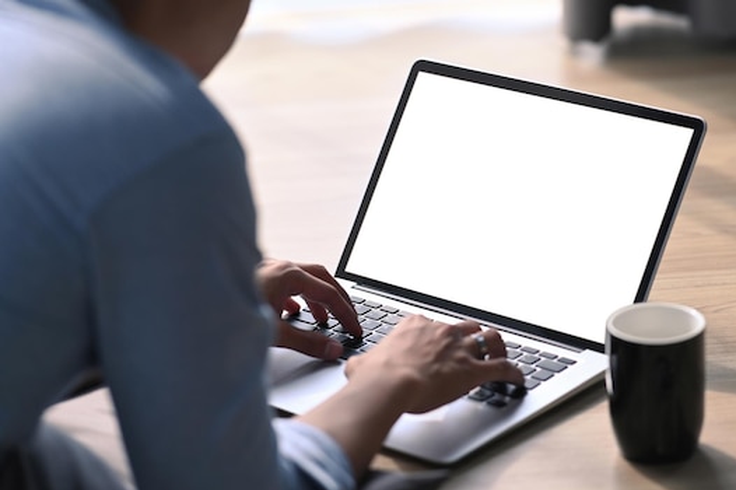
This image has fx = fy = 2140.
How far back from the lens is the laptop hinge? Answer in meters. Answer: 1.84
0.2 m of clearance, enough for the laptop? Return a boolean. Answer: false
The black mug: how wide? Answer in meters. Answer: 0.07
What's the real length of the black mug, longest dimension? Answer in meters. Answer: 0.12
Which sits in front relative to the camera, the laptop or the black mug? Answer: black mug
